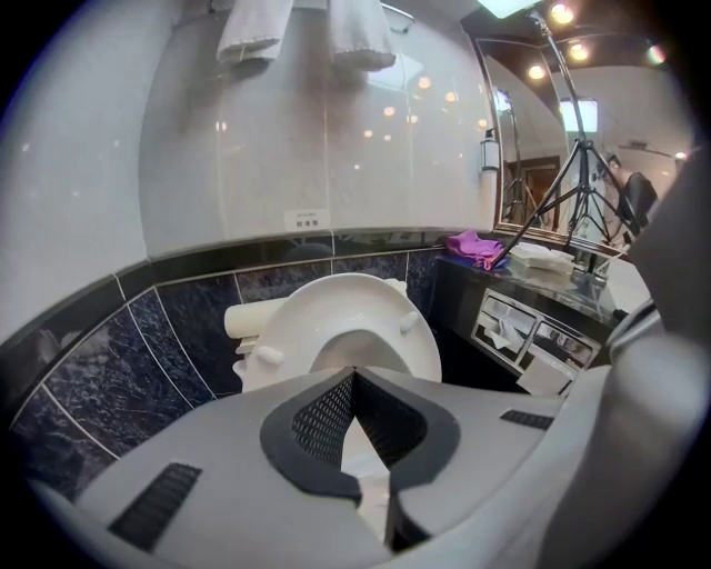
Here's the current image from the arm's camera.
**What's the camera depth reading for the toilet seat seen at column 322, row 306? A rough figure will do.**
around 22 cm

**Find the distance between the surface at column 392, row 276 and the camera. A rough figure will do.**
around 49 cm

**How far away from the viewer does the small white label seen at column 306, row 219 sit? A rough figure will do.**
around 36 cm

**Tell me which of the surface at column 332, row 126 and the surface at column 216, row 360 sits nearer to the lens.**
the surface at column 332, row 126

**Could you tell me how far apart the surface at column 264, row 279 and the toilet seat seen at column 322, row 306 really are? A rough figure will do.**
around 23 cm

